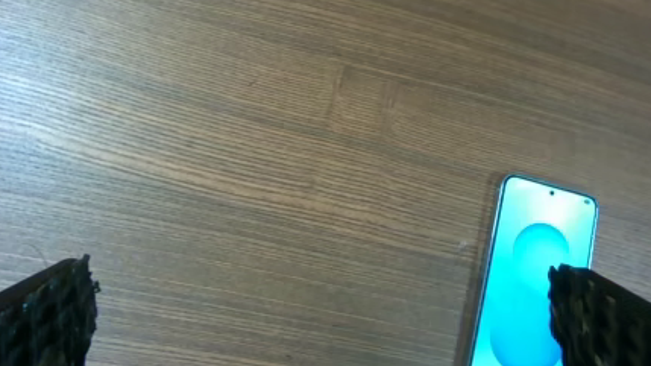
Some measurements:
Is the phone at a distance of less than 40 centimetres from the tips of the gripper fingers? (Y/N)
Y
